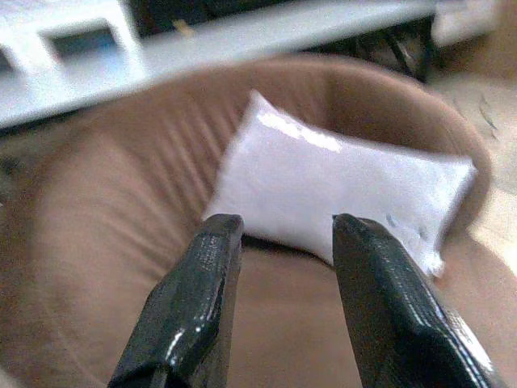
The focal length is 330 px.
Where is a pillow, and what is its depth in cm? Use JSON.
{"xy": [289, 174], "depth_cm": 56.6}
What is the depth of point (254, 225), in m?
0.598
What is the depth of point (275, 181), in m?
0.574
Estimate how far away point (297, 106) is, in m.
0.683
